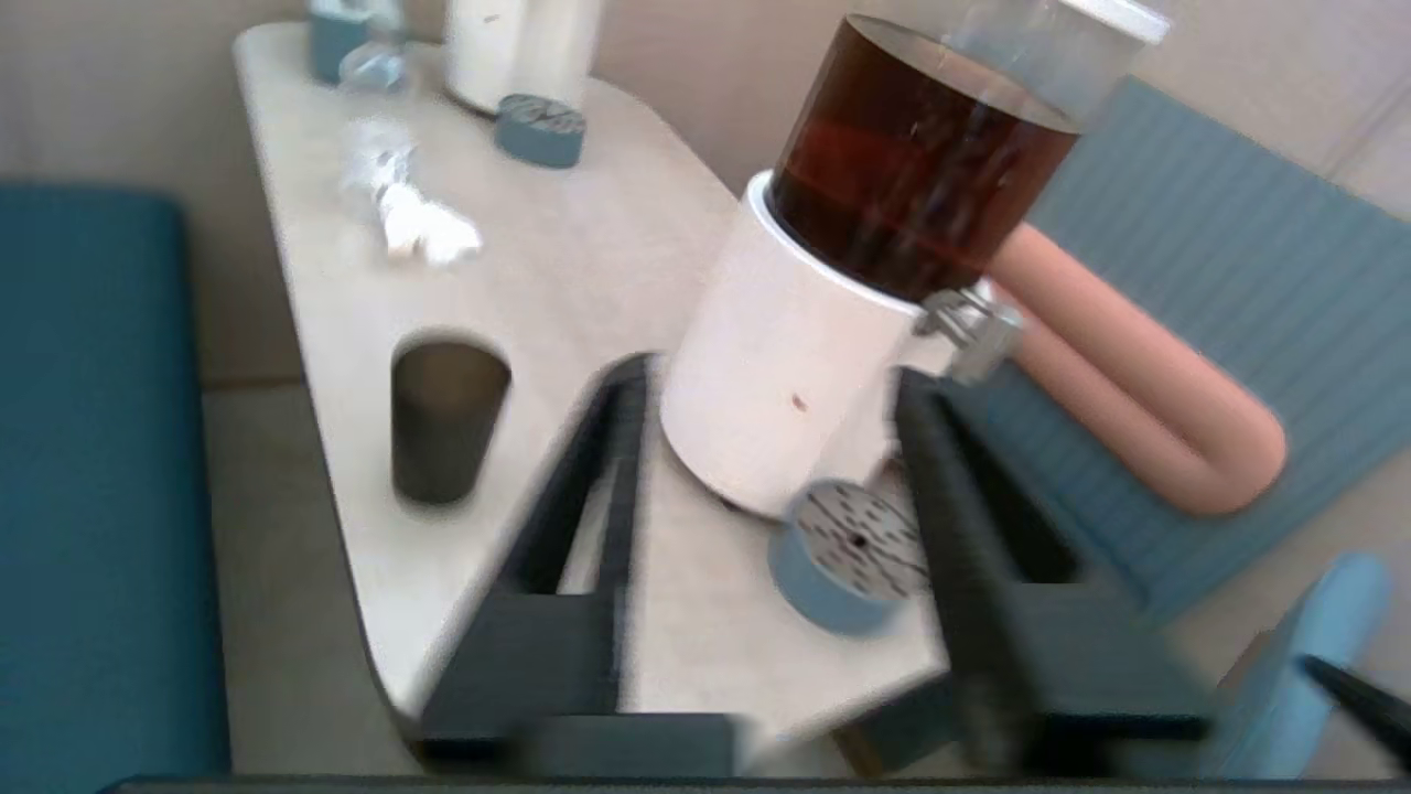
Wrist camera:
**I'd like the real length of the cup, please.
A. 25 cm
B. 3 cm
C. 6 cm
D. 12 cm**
D

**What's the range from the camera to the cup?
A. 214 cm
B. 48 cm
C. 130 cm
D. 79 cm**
B

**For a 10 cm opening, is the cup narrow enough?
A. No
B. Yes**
B

